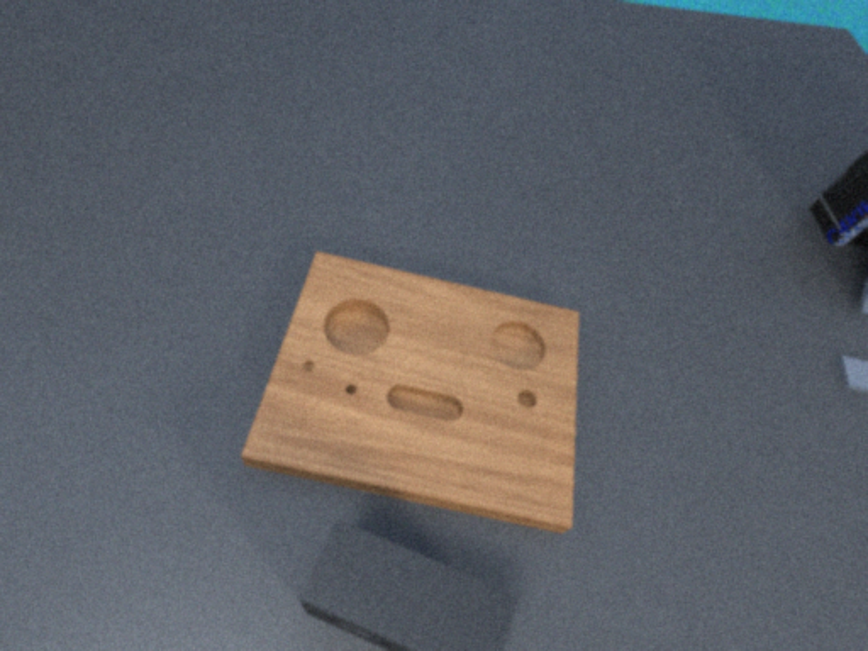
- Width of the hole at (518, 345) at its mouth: 2.8 centimeters
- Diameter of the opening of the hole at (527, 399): 0.9 centimeters
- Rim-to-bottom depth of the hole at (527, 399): 0.7 centimeters
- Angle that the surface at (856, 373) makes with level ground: 1 degree
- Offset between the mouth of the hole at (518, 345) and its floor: 0.6 centimeters
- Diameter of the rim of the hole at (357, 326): 3.2 centimeters
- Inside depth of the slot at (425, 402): 0.8 centimeters
